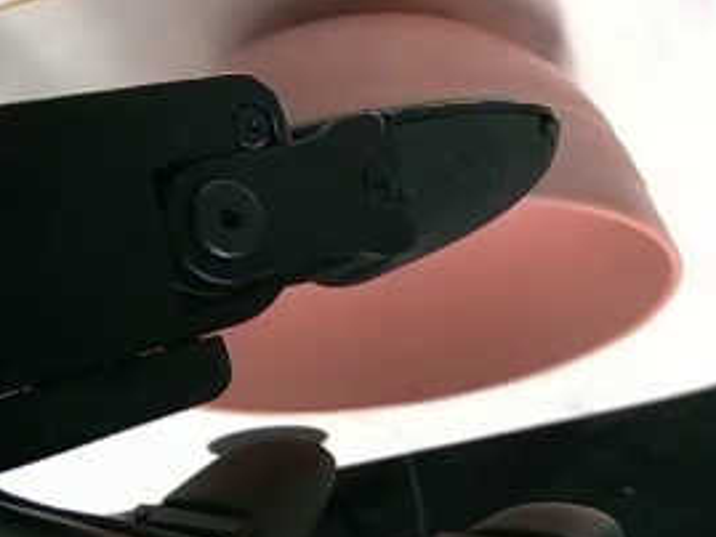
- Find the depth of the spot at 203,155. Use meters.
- Roughly 0.095 m.
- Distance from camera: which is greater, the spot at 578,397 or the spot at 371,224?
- That's the spot at 578,397.
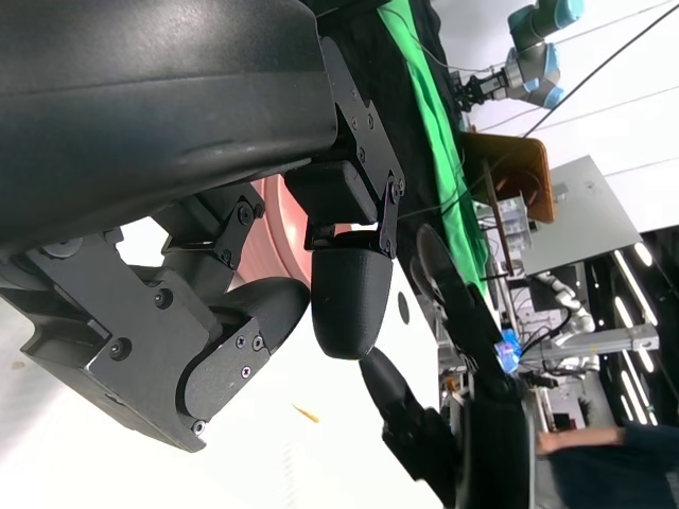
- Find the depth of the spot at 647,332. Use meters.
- Roughly 2.534 m.
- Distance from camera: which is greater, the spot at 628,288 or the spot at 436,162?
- That's the spot at 628,288.
